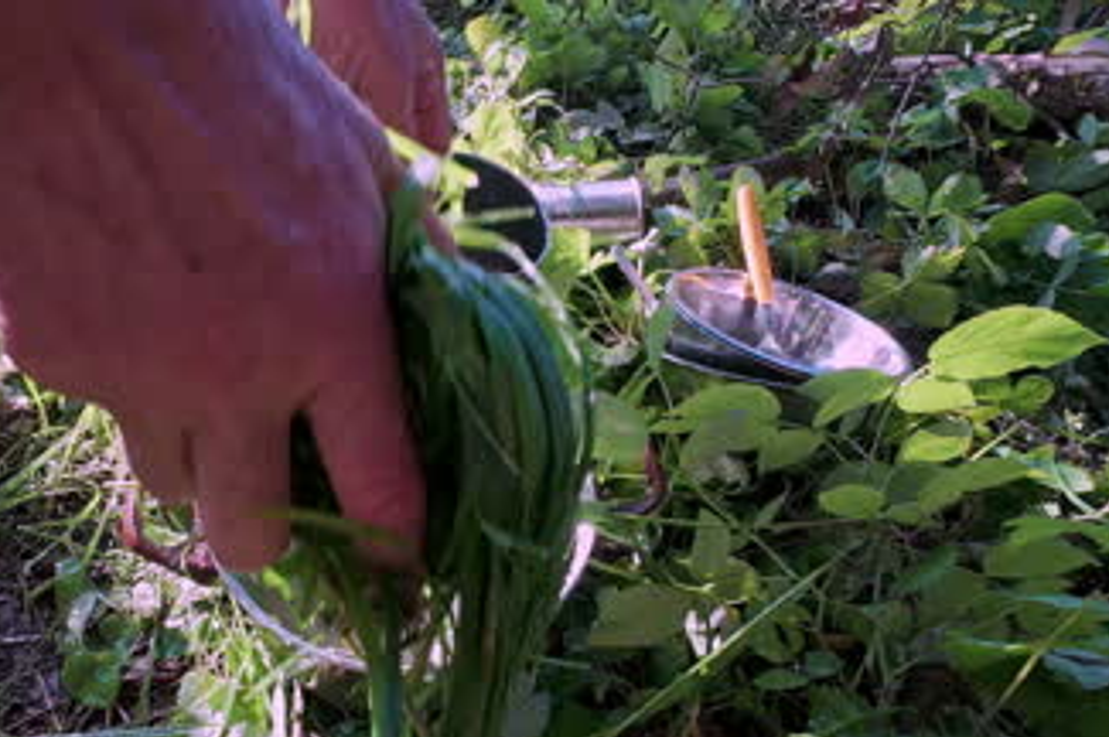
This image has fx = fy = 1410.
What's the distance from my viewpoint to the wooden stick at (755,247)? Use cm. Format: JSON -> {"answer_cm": 81.9}
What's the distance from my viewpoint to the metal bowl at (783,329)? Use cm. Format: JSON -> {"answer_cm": 85.7}
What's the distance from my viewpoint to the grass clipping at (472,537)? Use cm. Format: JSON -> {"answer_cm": 50.8}
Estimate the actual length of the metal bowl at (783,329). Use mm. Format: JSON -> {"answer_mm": 152}
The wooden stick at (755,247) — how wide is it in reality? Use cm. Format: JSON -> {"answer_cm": 1.2}
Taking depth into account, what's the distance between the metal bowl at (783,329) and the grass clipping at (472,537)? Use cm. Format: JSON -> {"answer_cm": 41.8}
